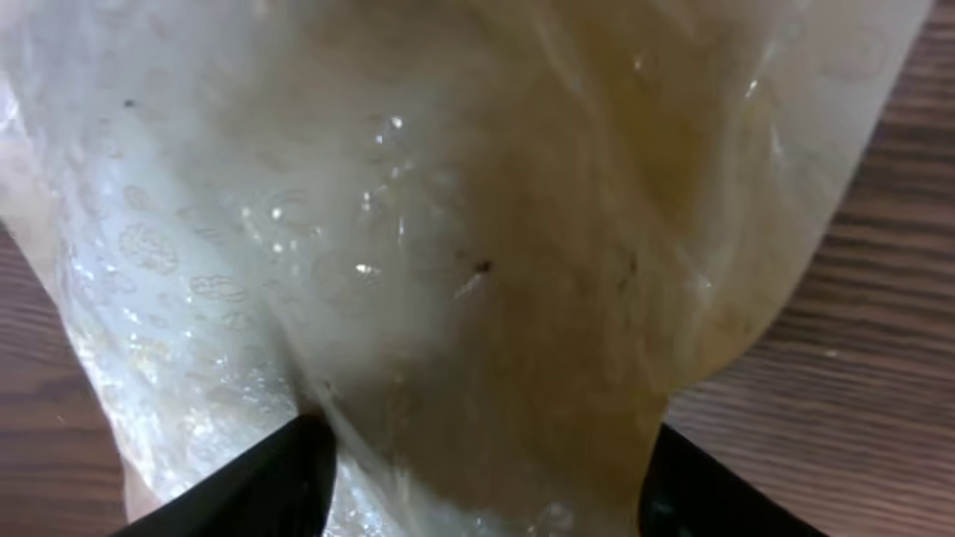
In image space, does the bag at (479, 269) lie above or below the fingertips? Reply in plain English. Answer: In the camera image, the bag at (479, 269) is above the fingertips.
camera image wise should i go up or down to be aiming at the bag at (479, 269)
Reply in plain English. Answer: Nudge it up.
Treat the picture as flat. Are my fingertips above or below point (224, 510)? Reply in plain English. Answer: In the picture, the fingertips are above point (224, 510).
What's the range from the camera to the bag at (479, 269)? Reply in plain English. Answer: It's about 9.0cm away.
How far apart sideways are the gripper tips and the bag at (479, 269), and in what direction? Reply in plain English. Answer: That's 0.1cm right.
